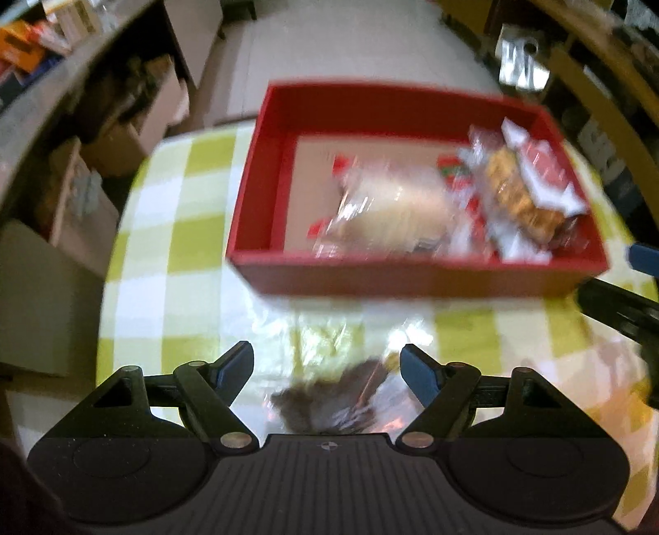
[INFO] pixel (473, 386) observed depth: 8.3 centimetres.
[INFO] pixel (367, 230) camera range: 15.4 centimetres.
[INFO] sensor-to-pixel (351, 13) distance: 98.8 centimetres.
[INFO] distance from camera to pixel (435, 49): 85.4 centimetres.
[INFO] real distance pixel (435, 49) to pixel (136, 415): 126.5 centimetres.
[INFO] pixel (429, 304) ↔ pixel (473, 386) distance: 15.7 centimetres.
